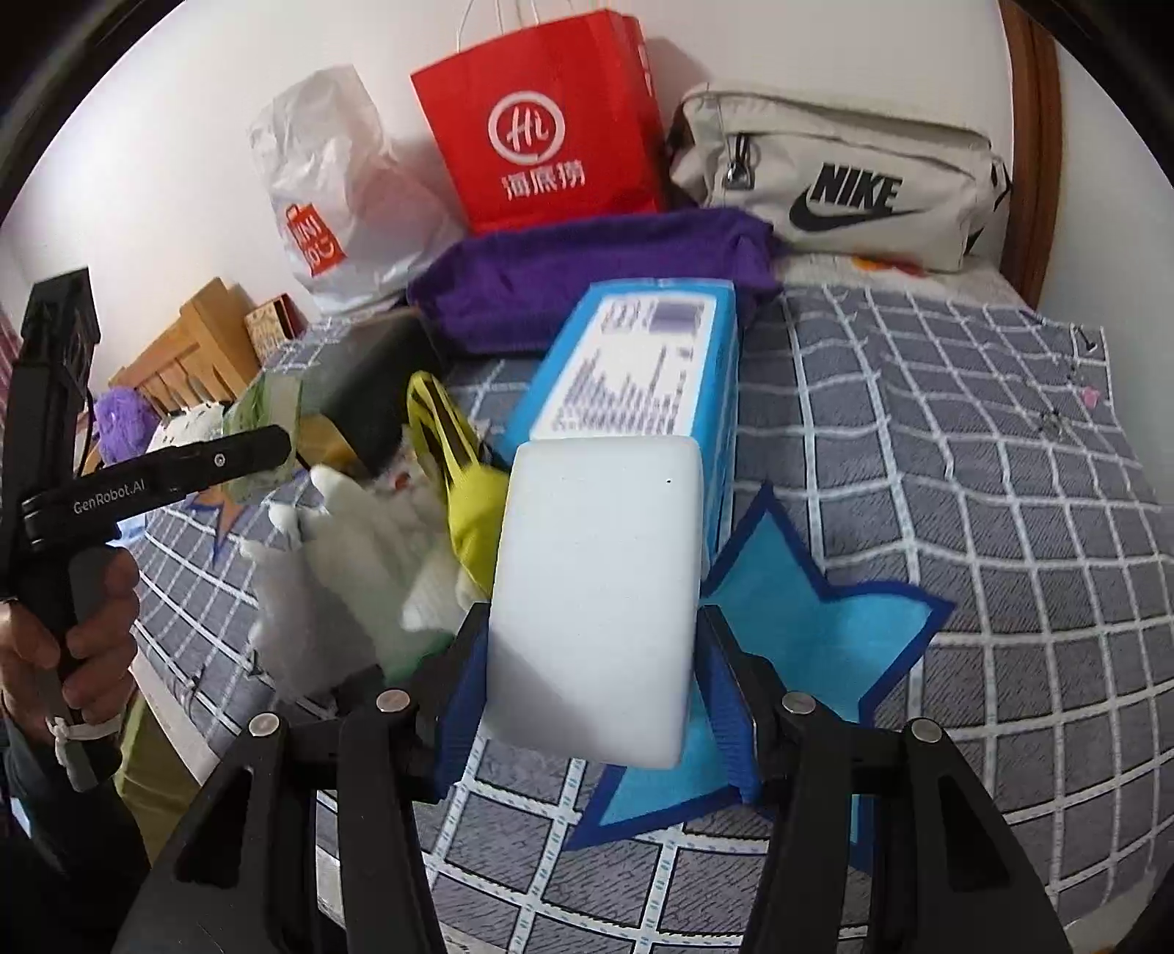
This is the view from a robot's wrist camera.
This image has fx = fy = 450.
<question>To keep a tool well away from the blue star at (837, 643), on which side of the white sponge block at (593, 610) should it wait, right or left in the image?
1: left
2: right</question>
<answer>1</answer>
<question>In a depth map coloured red for near and blue for far, would the yellow pouch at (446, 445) be bluer than the white sponge block at (593, 610)?
1: no
2: yes</question>
<answer>2</answer>
<question>If the photo is cropped starting at the upper edge, would the yellow pouch be removed before the blue star?
1: no
2: yes</question>
<answer>2</answer>
<question>Copying the photo's arrangement of the blue star and the yellow pouch onto a shelf, which side would the blue star occupy, right or left?
1: left
2: right</question>
<answer>2</answer>
